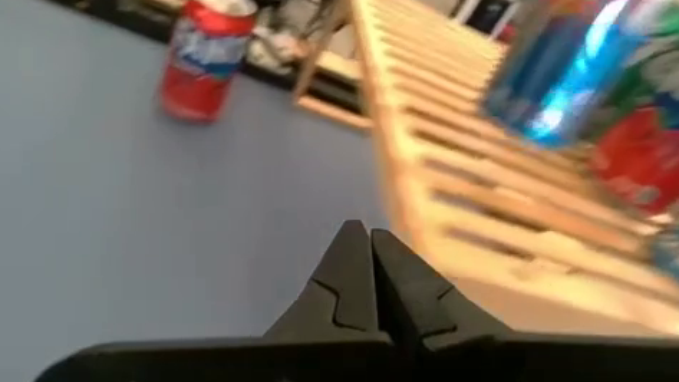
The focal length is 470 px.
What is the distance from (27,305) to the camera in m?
0.270

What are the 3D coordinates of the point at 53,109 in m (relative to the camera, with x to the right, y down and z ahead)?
(-0.246, -0.070, 0.387)

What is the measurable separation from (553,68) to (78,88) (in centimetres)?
40.0

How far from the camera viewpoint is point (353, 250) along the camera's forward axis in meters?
0.090

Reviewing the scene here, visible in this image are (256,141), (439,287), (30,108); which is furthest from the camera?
(256,141)

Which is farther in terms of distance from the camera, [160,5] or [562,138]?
[160,5]

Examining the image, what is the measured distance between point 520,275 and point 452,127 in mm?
128

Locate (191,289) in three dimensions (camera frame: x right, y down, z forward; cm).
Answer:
(-10.5, 7.0, 33.0)

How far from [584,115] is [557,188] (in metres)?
0.093

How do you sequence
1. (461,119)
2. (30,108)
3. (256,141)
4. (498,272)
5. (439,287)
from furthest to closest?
1. (256,141)
2. (30,108)
3. (461,119)
4. (498,272)
5. (439,287)

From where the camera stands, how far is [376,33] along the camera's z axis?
14.92 inches

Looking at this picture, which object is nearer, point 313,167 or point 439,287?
point 439,287

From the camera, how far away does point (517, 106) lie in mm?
230

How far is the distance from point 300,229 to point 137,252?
14.6cm

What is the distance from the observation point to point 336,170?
1.706 ft

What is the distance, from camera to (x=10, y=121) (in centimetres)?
35.7

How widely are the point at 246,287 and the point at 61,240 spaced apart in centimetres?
13.2

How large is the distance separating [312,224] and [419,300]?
14.56 inches

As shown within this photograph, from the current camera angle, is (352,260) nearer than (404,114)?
Yes

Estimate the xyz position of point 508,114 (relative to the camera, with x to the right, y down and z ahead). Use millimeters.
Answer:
(84, -38, 233)

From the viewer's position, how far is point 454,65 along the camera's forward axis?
1.344 feet

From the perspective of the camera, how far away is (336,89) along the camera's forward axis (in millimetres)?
627

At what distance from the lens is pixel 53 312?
0.274 metres
